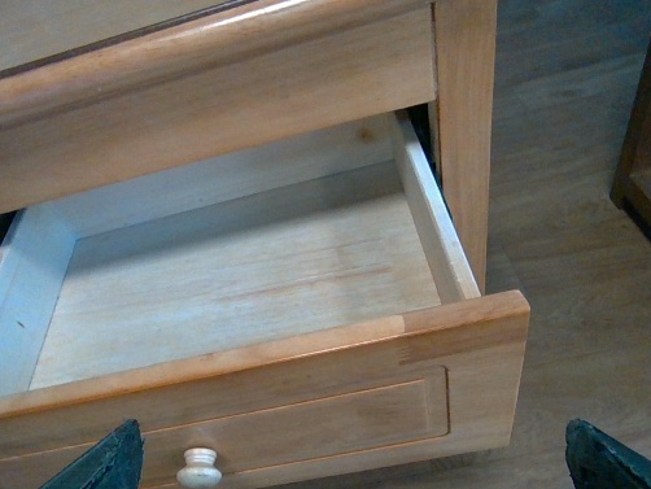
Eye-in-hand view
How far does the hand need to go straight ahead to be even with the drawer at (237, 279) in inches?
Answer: 12.4
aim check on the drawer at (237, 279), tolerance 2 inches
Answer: No.
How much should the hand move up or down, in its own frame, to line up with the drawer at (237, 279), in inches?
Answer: down: 4.7
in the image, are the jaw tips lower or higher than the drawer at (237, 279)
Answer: Lower.
